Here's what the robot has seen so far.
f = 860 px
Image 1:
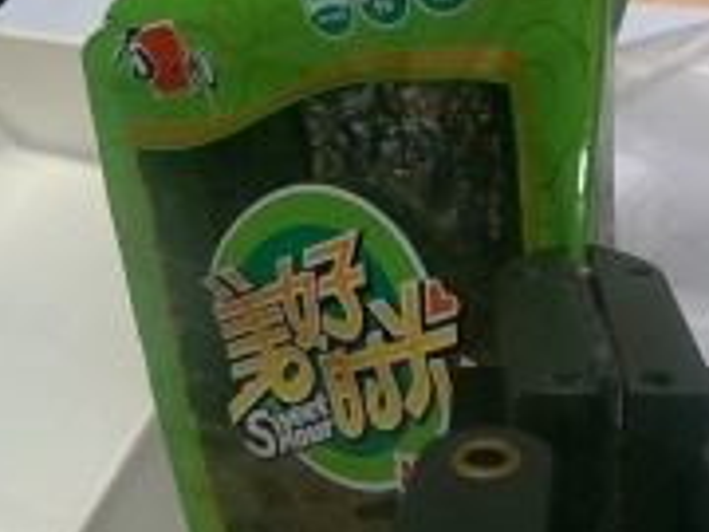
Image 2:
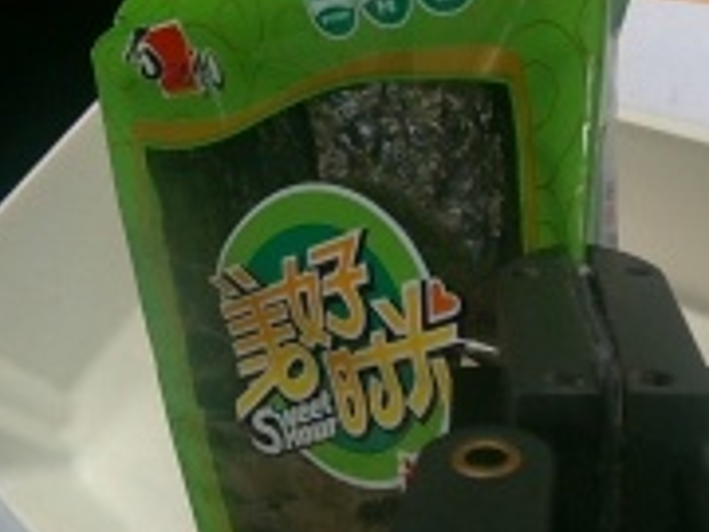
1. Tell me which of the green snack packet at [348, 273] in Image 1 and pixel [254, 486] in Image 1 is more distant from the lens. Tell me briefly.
My answer is pixel [254, 486] in Image 1.
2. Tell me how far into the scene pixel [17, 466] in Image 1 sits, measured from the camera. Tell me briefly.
About 37.7 cm from the camera.
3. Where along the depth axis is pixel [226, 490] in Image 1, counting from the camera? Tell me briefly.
16.8 cm.
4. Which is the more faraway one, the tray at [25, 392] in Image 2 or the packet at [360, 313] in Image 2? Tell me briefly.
My answer is the tray.
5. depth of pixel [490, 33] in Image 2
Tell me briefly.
Its depth is about 11.0 cm.
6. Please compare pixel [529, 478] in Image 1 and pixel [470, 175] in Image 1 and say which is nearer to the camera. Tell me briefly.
The closer one is pixel [529, 478] in Image 1.
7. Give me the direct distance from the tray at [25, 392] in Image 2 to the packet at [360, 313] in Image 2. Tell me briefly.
Somewhere around 28.5 cm.
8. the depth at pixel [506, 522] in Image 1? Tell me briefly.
6.4 cm, roughly.
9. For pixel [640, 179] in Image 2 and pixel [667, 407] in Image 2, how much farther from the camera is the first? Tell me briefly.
Estimated 17.6 cm.
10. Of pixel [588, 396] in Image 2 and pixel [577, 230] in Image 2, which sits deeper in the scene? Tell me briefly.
I'd go with pixel [577, 230] in Image 2.
